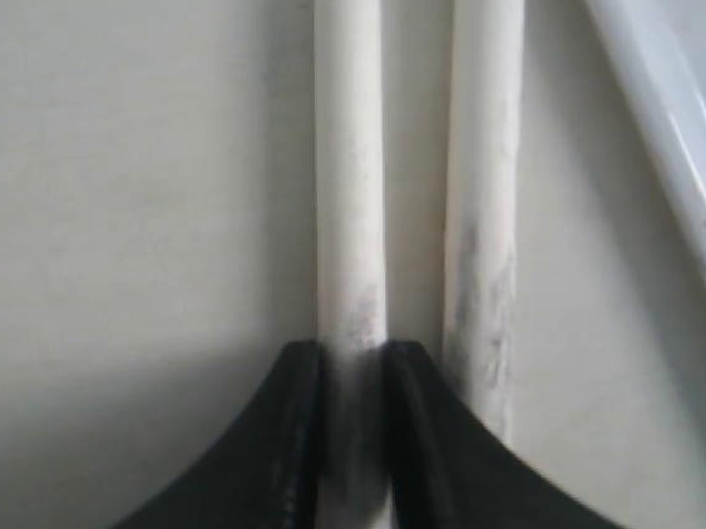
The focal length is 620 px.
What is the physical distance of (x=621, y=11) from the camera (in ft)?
0.399

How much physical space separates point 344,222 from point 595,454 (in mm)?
68

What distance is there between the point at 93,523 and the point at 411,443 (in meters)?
0.067

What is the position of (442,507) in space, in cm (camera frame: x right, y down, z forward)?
(0.9, 2.6, 6.8)

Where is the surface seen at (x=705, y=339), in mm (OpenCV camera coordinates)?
(70, 15, 127)

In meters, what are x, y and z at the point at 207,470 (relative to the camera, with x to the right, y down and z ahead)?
(-0.017, 0.025, 0.076)

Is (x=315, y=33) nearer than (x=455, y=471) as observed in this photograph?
No

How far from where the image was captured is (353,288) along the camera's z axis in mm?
108

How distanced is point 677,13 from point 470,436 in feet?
0.315

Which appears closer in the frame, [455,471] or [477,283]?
[455,471]

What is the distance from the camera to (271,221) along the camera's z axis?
118mm

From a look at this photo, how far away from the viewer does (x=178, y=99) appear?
0.382ft

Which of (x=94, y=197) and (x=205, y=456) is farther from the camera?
(x=94, y=197)

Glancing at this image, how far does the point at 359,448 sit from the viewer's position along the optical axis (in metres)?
0.107

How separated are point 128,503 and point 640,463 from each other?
99mm

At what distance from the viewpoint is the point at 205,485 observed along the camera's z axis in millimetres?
73

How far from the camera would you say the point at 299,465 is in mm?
81

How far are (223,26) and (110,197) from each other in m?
0.039

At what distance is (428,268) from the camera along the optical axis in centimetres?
11.7

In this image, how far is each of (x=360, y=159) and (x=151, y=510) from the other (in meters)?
0.065

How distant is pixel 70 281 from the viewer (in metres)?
0.116
